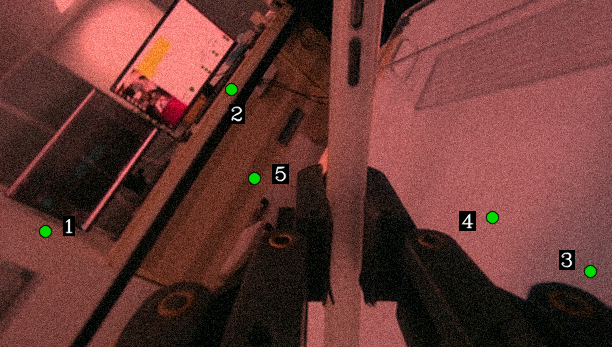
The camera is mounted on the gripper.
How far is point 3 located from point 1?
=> 1.57 m.
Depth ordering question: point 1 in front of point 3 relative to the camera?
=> No.
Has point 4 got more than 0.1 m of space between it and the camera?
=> Yes.
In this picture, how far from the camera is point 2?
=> 1.41 m.
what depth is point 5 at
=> 1.51 m.
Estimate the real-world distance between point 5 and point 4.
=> 1.34 m.
